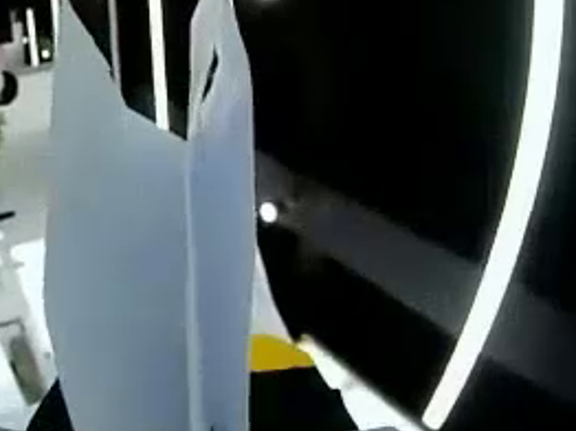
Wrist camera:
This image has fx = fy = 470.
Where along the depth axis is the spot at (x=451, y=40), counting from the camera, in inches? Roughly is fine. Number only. 88
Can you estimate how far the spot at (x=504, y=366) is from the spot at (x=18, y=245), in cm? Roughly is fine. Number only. 450
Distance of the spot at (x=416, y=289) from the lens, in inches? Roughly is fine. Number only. 118
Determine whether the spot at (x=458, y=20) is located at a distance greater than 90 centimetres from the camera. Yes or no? Yes.
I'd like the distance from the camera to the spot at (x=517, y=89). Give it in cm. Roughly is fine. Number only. 205
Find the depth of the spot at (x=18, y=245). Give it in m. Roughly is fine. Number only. 4.26
